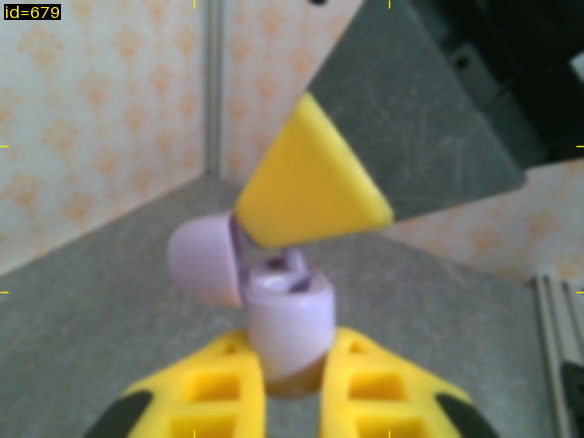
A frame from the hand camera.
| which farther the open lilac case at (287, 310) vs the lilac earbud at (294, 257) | lilac earbud |
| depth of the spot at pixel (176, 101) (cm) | 73.4 |
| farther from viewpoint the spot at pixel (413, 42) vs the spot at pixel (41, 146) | spot at pixel (41, 146) |
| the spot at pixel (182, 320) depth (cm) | 47.2 |
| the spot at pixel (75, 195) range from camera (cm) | 59.8 |
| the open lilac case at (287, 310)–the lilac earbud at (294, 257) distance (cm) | 2.4 |
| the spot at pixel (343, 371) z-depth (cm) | 6.7 |
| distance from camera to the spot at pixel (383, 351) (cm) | 7.5 |
